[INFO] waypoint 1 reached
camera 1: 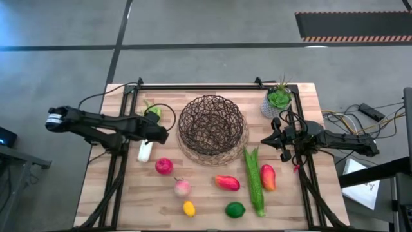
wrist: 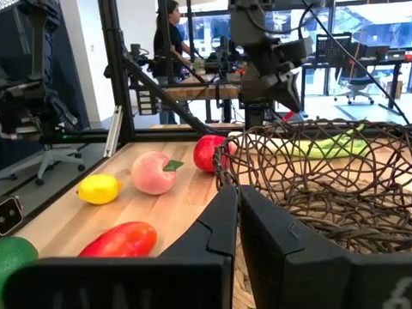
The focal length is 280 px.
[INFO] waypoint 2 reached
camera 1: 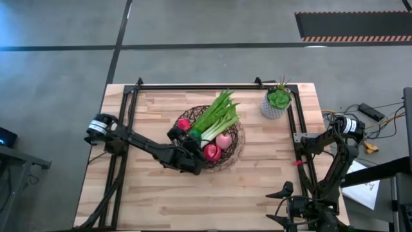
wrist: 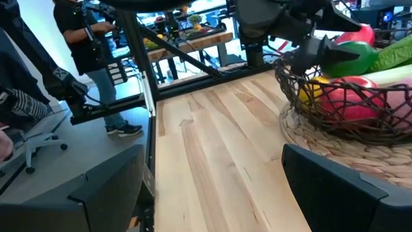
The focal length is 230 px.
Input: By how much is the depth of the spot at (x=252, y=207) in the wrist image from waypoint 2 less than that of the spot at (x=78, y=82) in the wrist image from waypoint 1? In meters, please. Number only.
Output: 3.6
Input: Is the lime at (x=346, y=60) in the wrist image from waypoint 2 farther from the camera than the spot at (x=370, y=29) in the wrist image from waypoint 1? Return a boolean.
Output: false
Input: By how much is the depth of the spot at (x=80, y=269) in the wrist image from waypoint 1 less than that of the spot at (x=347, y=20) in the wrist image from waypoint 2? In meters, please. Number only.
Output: 0.4
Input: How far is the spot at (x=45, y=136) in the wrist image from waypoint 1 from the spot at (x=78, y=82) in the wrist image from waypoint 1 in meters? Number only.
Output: 3.4
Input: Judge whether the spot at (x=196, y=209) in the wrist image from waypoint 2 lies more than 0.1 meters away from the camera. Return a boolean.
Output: true
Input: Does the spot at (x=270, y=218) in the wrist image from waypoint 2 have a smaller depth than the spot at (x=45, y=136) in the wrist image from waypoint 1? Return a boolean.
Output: true
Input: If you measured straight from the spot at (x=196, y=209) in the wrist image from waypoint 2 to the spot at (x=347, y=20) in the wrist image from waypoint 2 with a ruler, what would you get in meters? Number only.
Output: 0.4
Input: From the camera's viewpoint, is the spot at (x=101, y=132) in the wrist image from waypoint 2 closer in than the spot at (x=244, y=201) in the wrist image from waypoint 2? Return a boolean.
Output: false
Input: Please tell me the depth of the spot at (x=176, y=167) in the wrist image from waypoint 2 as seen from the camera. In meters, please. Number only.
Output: 0.4
